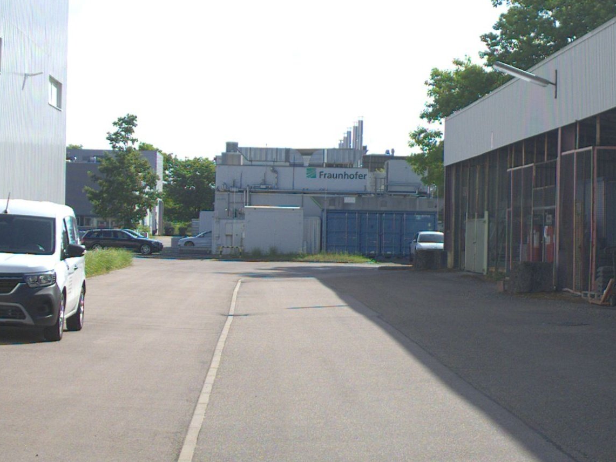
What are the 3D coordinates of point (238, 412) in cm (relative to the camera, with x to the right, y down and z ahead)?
(-60, 156, 1600)

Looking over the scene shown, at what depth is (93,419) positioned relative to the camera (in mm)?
14947

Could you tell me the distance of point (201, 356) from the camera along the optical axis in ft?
72.7

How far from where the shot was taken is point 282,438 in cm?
1391

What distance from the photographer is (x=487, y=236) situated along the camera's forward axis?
63518mm

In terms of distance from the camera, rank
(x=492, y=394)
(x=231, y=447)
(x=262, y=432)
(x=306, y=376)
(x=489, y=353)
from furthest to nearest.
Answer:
1. (x=489, y=353)
2. (x=306, y=376)
3. (x=492, y=394)
4. (x=262, y=432)
5. (x=231, y=447)

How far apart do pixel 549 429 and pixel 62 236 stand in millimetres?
12708

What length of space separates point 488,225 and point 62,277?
41101mm

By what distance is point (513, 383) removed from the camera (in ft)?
59.9

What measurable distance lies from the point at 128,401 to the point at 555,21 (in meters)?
58.7

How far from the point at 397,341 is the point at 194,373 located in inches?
222

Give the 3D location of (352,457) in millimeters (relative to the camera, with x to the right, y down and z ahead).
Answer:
(308, 1549, 12697)

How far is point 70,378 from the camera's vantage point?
727 inches

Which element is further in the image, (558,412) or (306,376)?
(306,376)

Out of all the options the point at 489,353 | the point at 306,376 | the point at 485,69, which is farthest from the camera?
the point at 485,69

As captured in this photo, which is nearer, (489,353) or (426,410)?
(426,410)

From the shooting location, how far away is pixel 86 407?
52.2ft

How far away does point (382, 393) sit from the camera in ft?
56.7

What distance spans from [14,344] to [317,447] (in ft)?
32.8

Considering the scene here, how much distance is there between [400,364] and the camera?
2061cm

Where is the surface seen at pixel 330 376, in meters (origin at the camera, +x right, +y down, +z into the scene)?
(0.24, 1.51, 19.31)

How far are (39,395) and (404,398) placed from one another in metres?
3.31

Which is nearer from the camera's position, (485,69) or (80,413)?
(80,413)
